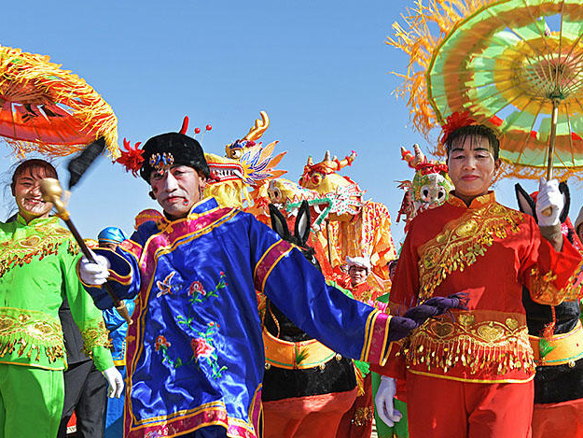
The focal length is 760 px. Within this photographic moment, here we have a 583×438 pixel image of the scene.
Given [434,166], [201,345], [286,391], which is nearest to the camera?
[201,345]

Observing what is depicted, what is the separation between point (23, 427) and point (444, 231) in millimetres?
2203

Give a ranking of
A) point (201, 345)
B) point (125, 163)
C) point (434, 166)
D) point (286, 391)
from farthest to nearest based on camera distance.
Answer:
point (434, 166), point (286, 391), point (125, 163), point (201, 345)

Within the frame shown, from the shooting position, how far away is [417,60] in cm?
361

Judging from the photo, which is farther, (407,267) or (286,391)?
(286,391)

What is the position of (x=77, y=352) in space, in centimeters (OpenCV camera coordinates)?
(-152, 95, 538)

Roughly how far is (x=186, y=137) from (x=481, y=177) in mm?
1285

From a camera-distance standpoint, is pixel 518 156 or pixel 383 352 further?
pixel 518 156

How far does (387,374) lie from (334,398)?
0.99 metres

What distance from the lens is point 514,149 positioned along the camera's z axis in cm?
379

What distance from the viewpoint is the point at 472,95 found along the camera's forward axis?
3.57m

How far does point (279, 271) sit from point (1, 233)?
69.5 inches

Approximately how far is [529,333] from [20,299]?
2548 mm

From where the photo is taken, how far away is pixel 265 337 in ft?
13.9

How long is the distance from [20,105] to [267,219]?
1.57 metres

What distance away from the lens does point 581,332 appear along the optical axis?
4.00 meters

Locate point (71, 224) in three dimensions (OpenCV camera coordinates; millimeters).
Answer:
(-744, 19, 2577)

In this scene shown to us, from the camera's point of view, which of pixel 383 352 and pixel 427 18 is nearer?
pixel 383 352

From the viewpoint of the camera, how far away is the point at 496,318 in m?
3.11

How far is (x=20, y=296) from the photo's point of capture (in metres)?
3.78

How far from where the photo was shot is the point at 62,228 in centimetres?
401

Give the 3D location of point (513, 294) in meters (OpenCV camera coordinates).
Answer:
(0.92, 0.31, 3.16)

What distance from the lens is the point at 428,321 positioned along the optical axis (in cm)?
319
